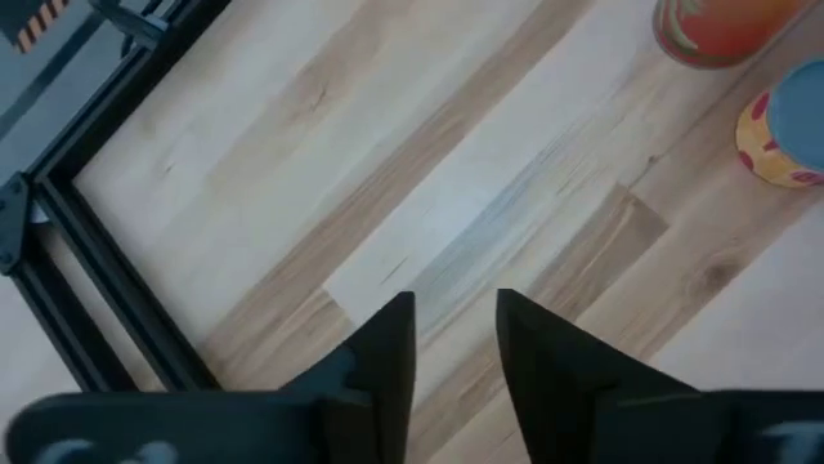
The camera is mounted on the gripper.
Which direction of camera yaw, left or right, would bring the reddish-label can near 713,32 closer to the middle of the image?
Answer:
right
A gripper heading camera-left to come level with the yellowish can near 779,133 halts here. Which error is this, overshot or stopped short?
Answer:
overshot
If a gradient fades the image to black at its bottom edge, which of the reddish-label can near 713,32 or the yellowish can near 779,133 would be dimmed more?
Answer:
the yellowish can
